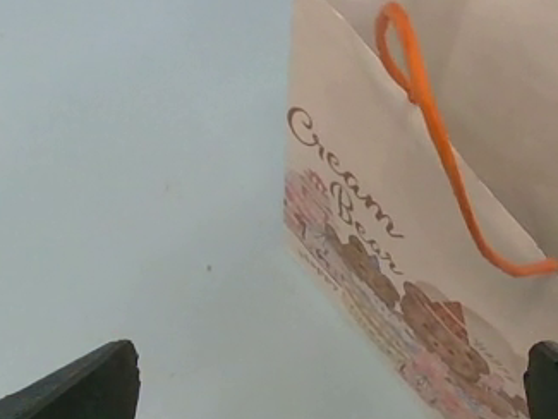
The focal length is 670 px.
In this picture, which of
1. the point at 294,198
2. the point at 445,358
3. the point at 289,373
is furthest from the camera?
the point at 289,373

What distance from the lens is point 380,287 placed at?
0.360 m

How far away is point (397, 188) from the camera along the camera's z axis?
0.272m

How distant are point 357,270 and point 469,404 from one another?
0.097 meters

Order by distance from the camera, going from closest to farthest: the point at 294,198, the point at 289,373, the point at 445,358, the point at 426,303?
the point at 426,303 → the point at 445,358 → the point at 294,198 → the point at 289,373

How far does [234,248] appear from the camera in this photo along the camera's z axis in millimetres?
493

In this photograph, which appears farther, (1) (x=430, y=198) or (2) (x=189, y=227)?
(2) (x=189, y=227)

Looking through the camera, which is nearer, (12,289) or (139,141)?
(12,289)

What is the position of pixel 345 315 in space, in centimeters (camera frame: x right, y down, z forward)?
(4.7, 7.4, 46.5)

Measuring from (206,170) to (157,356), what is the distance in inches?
5.65

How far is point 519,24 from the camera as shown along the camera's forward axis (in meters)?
0.331

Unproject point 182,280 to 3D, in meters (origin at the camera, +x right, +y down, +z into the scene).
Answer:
(-0.068, 0.052, 0.484)

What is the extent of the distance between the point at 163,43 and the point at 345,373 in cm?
29.9

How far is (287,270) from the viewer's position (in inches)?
19.15

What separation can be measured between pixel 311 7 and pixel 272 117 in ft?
0.913

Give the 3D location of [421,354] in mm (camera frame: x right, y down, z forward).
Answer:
(81, 82, 369)

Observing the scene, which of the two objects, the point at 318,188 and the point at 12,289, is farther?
the point at 12,289

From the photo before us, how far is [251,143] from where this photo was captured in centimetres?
52.6

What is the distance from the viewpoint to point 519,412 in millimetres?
302

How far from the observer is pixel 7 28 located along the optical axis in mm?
566

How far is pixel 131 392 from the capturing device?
5.79 inches

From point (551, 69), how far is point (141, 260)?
302 mm

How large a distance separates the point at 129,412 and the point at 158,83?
431 mm
